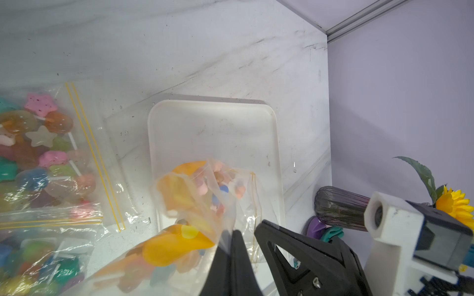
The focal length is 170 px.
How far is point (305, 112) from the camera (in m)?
0.47
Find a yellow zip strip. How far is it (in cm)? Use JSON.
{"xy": [66, 82], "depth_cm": 19.5}
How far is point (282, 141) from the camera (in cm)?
41.2
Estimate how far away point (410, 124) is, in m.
0.45
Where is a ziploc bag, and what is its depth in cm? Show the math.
Position in the image: (60, 168)
Edges: (69, 83), (69, 205)
Size in pixels = 205 - 83 = 122 px
Physical size ≈ 13.3 cm
Distance = focal length · physical size / size in pixels = 170 · 13.3 / 122 = 18.5 cm
